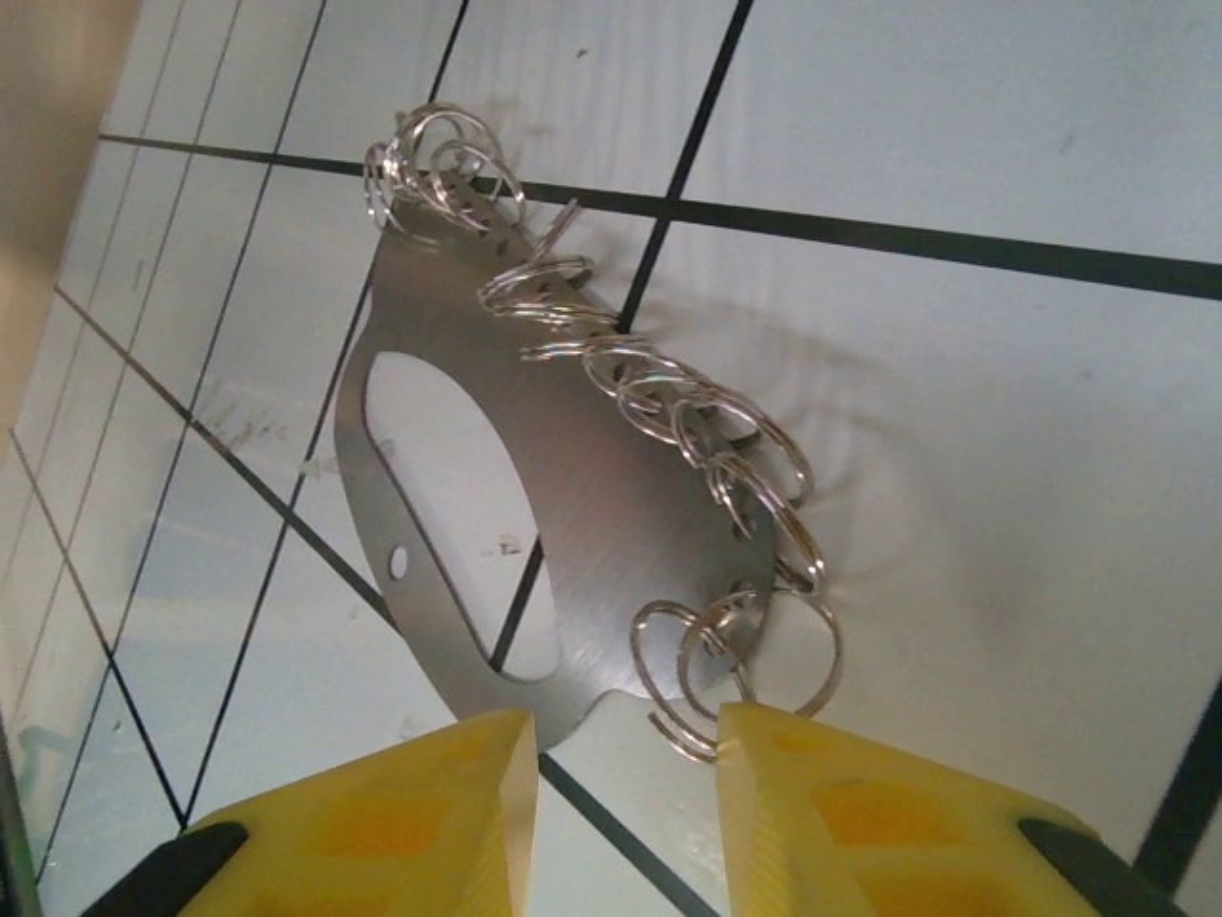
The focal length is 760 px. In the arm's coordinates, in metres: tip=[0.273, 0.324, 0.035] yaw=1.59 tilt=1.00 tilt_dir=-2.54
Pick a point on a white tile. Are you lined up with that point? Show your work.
White tile: at (1045, 123)
Going straight down, the gripper lands at: (729, 737)
Gap right in the image ~ 0.055 m
Gap up in the image ~ 0.075 m
Image right, in the arm's axes = (cos(yaw), sin(yaw)) = (cos(1.59), sin(1.59)) = (-0.019, 1.000)
Image up, in the arm's axes = (-sin(yaw), cos(yaw)) = (-1.000, -0.019)
Move = gap right * image right + gap up * image up = 0.055 * (-0.019, 1.000) + 0.075 * (-1.000, -0.019) = (-0.076, 0.054) m
Goal = tip + move = (0.273, 0.324) + (-0.076, 0.054) = (0.197, 0.378) m
Distance to move = sqrt((-0.076)**2 + 0.054**2) = 0.093 m
Lined up (within 0.02 m)? 0.093 >= 0.02, so no
